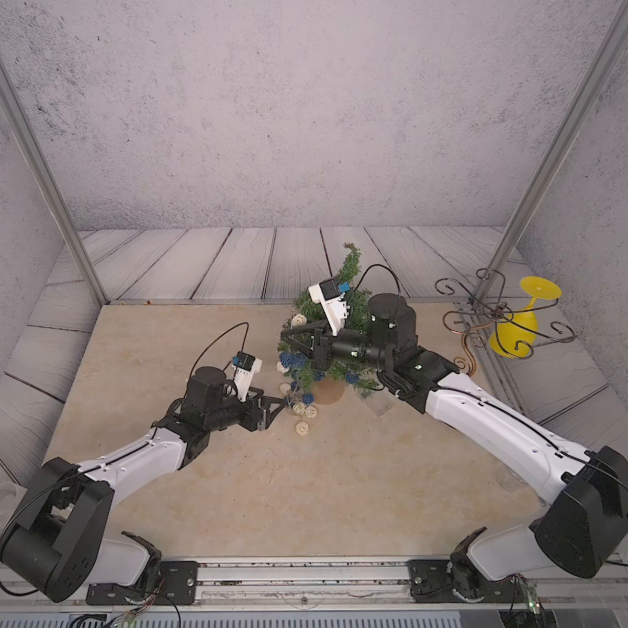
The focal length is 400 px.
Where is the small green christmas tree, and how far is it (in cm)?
(328, 386), 97.4 cm
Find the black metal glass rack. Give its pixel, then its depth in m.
(484, 300), 1.242 m
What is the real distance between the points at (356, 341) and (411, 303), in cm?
69.3
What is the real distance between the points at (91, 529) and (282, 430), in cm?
56.7
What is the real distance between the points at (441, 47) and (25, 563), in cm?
106.1
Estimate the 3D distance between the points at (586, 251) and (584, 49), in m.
0.393
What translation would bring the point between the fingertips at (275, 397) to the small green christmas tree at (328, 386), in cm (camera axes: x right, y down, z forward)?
13.4, -0.6, 12.2
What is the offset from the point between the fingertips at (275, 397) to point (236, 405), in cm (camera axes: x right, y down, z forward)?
-7.6, 0.0, -9.3
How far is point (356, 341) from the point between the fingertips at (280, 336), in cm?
14.1
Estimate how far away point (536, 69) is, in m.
0.802
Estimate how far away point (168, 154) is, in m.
0.930
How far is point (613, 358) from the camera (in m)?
0.784
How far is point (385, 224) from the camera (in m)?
1.080
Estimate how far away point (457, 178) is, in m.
0.978
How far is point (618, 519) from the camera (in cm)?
44.8
